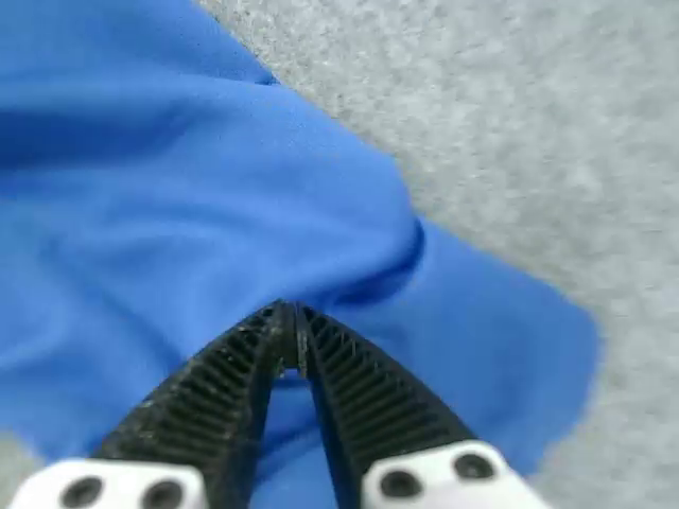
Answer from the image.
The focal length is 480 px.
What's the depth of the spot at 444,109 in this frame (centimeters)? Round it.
18
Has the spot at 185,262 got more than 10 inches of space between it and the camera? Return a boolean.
false
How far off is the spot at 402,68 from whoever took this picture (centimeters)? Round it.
18
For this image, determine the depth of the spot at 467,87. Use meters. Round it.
0.18
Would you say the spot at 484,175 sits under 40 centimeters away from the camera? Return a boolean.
true
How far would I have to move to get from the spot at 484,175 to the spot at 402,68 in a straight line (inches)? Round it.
2
